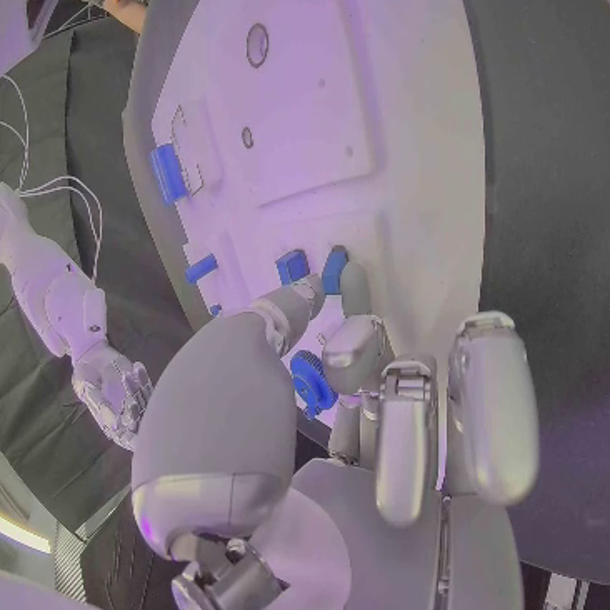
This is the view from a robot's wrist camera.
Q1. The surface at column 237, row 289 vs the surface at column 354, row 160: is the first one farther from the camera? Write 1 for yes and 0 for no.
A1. 1

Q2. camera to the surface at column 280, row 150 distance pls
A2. around 130 mm

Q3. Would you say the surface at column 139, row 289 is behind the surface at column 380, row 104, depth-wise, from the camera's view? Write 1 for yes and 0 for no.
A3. 1

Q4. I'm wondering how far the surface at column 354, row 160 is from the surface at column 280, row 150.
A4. around 52 mm

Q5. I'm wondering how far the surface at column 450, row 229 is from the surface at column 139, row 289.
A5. around 1230 mm

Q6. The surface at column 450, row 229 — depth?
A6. around 89 mm

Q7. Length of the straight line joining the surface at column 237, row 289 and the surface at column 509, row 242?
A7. around 255 mm

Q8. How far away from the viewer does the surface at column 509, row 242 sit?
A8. around 76 mm

